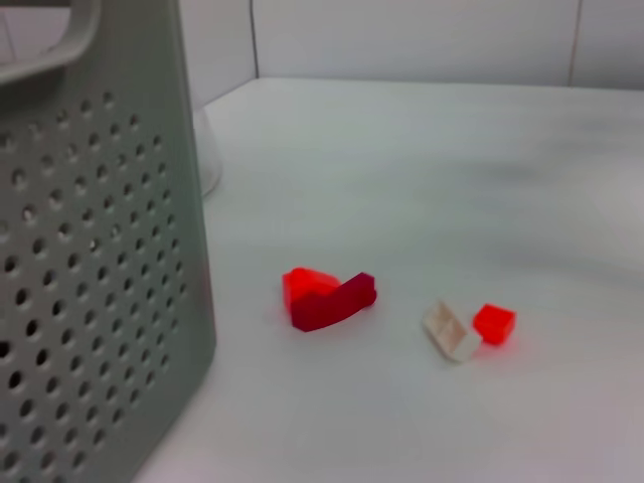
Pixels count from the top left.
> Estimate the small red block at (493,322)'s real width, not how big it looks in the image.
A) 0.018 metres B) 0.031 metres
A
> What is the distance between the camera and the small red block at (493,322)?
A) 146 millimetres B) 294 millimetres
B
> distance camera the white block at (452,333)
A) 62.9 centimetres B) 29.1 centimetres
B
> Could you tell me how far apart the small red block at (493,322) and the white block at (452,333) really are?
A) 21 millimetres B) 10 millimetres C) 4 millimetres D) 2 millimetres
A
